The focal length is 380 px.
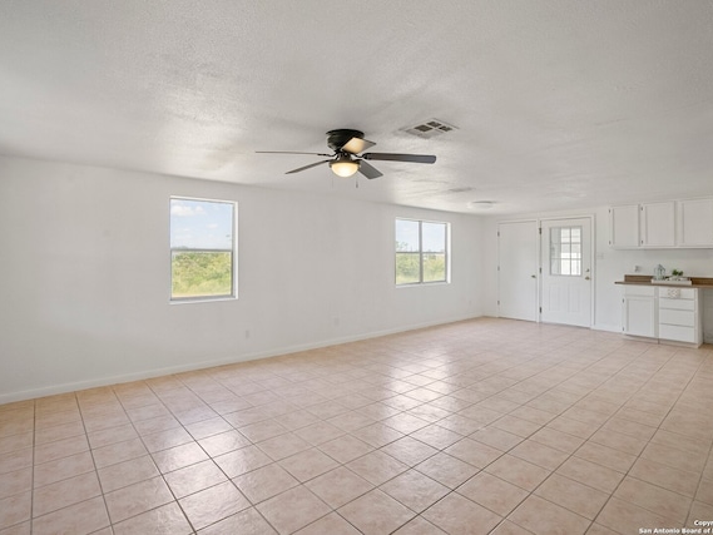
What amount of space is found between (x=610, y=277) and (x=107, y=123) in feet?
26.3

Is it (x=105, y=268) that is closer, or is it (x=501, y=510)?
(x=501, y=510)

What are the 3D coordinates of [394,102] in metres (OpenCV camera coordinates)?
(0.24, -1.05, 2.43)

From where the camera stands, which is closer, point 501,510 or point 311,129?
point 501,510

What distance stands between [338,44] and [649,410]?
160 inches

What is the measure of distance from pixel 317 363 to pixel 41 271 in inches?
127

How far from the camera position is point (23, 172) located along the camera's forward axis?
3713 millimetres

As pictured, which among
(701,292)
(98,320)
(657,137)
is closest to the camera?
(657,137)

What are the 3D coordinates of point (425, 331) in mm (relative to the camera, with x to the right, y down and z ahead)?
(1305, 1217, 7333)

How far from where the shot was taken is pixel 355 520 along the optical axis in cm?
207

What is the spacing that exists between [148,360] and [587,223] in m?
7.78

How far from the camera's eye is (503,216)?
8715 mm

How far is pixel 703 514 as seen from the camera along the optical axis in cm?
216

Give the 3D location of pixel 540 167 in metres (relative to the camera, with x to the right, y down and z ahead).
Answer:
(1.99, -1.08, 4.20)

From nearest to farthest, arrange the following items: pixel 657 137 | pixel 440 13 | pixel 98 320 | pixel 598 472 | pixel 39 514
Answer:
1. pixel 440 13
2. pixel 39 514
3. pixel 598 472
4. pixel 657 137
5. pixel 98 320

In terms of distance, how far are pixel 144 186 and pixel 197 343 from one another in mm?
2017

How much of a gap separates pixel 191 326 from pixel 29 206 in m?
2.07

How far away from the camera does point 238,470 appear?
100 inches

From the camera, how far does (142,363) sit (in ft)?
14.5

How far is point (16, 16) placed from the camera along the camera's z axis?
1556 millimetres

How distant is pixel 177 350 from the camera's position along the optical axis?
15.3ft

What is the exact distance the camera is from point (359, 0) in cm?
150

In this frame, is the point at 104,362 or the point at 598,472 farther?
the point at 104,362
